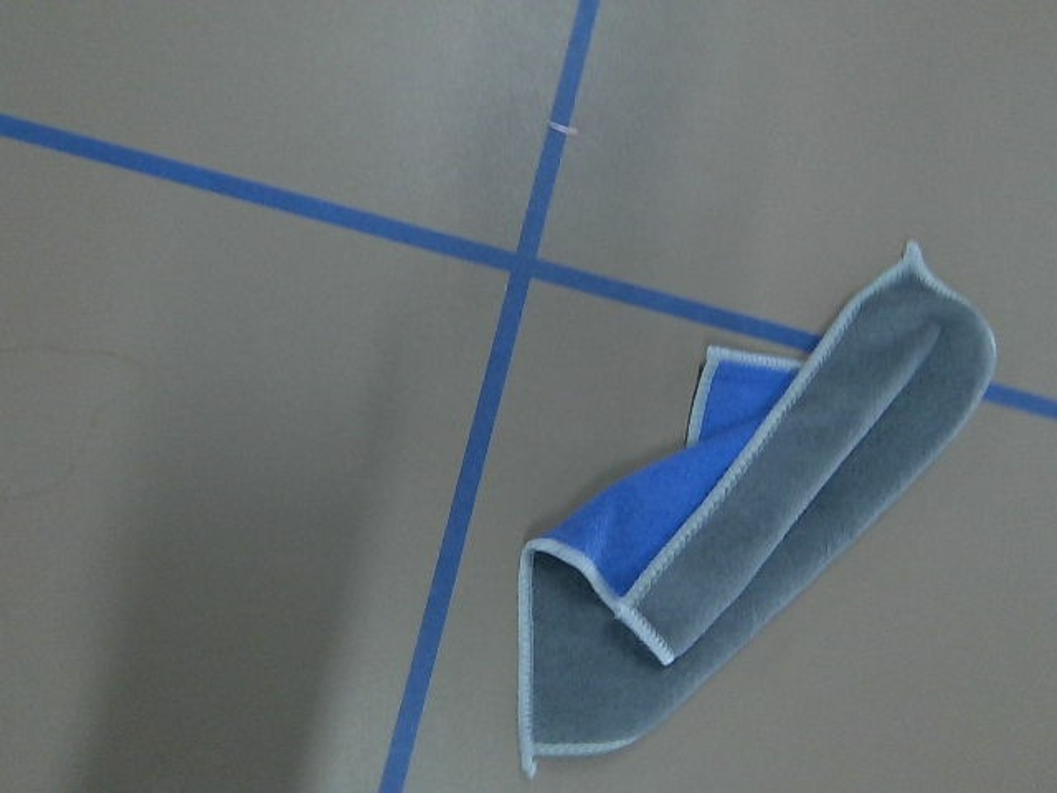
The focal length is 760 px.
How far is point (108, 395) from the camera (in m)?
0.342
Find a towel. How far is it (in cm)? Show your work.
Pixel: (644, 593)
Edge pixels: (519, 707), (942, 284)
Size in pixels = sqrt((942 - 519)**2 + (707 - 284)**2) = 598 px
Actual size ~ 29.7 cm
Distance = focal length * actual size / size in pixels = 760 * 29.7 / 598 = 37.7 cm
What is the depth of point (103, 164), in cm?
35.2
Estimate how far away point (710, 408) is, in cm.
37.1
